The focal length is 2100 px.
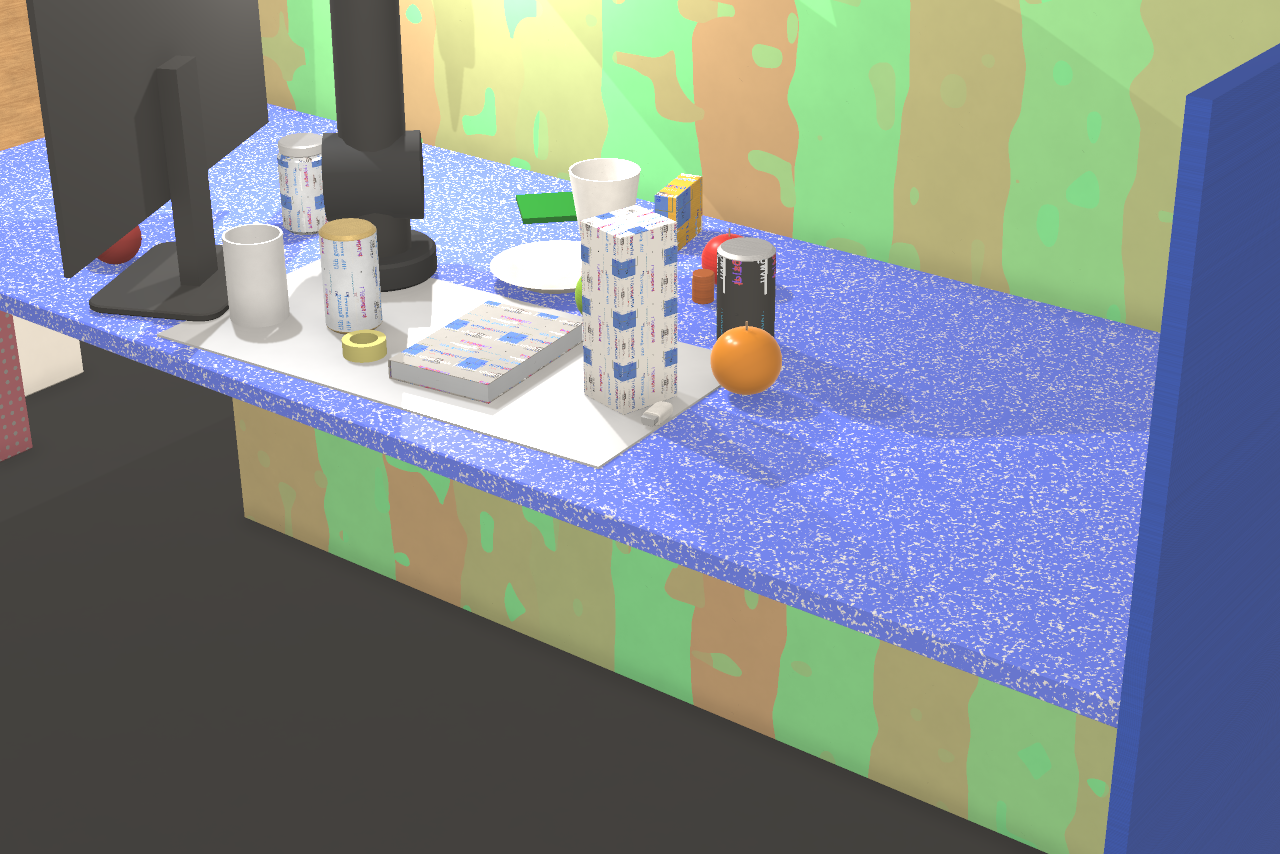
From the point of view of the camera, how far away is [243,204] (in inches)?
111.82

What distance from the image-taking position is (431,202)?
2.84 metres

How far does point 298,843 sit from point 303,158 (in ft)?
3.03

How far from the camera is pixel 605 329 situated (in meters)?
2.21

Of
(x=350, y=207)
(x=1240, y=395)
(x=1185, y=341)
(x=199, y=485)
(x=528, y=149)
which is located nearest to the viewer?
(x=1185, y=341)

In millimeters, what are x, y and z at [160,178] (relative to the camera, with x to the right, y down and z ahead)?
(-565, -293, 2471)

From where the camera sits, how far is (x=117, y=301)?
8.211 ft

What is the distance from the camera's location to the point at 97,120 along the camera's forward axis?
230.5 cm

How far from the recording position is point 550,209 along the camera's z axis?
9.151 feet

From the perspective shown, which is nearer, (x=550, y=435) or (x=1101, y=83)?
(x=550, y=435)

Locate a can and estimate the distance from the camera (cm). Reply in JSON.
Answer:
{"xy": [350, 275], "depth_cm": 239.5}

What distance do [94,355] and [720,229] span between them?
1999mm

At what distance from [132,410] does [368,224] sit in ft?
5.93

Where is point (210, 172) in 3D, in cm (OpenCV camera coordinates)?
(-60.6, -35.9, 296.0)

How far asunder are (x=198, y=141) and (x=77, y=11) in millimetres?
292

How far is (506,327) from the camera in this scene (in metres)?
2.39

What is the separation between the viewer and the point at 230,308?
2462 mm

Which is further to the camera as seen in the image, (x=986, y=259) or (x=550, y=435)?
(x=986, y=259)
